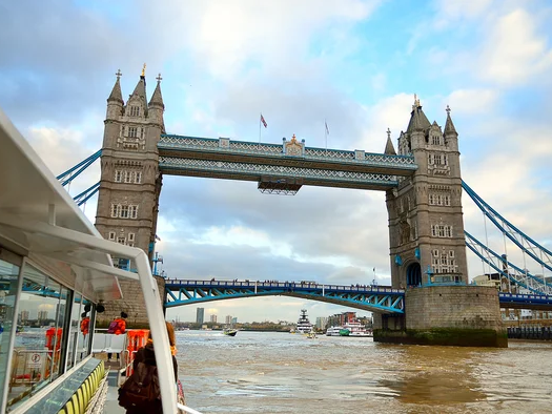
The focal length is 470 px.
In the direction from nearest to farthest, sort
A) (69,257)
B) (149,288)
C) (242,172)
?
1. (149,288)
2. (69,257)
3. (242,172)

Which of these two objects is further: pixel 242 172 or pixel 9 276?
pixel 242 172

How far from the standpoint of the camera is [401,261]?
49.7 m

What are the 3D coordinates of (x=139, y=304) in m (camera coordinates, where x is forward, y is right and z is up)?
(36.46, -10.67, -7.59)

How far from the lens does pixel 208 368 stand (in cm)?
1895

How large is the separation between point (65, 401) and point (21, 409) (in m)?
0.68

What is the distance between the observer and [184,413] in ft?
19.9

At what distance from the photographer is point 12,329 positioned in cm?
391

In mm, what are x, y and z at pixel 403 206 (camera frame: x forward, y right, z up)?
(49922, 13469, 61)

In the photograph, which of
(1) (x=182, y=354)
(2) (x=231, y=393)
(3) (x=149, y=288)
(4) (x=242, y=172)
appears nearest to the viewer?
(3) (x=149, y=288)

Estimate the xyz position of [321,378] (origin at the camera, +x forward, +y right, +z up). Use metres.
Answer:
(15.67, 1.50, -5.73)

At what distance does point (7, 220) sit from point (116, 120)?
41712 millimetres

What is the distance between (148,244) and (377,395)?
101ft

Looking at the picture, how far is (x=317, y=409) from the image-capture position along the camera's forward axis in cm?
985

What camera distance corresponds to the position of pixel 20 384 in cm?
430

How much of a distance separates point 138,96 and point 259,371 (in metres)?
33.1

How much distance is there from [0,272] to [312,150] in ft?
141

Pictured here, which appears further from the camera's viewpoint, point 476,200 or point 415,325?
point 476,200

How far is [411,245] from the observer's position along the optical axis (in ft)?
156

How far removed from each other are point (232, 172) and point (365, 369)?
1087 inches

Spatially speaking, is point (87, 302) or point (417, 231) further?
point (417, 231)

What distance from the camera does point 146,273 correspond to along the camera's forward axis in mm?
3563

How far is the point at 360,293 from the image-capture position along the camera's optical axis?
45.6 meters
